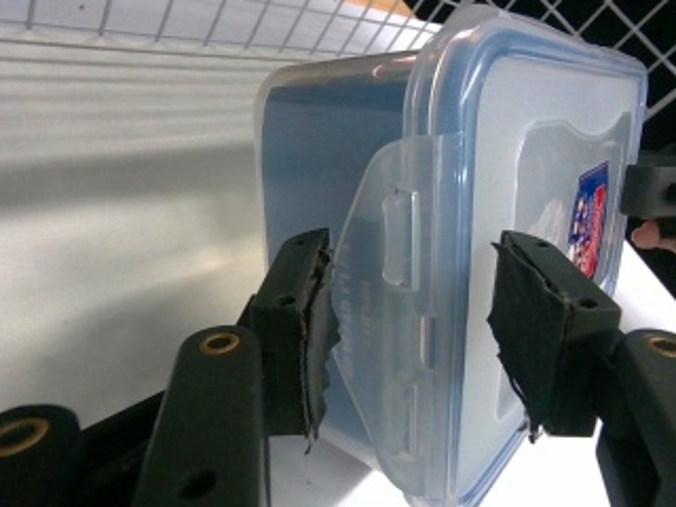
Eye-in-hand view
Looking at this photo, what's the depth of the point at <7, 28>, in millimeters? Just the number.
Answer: 177
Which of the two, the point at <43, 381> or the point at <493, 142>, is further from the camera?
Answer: point at <43, 381>
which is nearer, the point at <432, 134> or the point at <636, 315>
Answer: point at <432, 134>
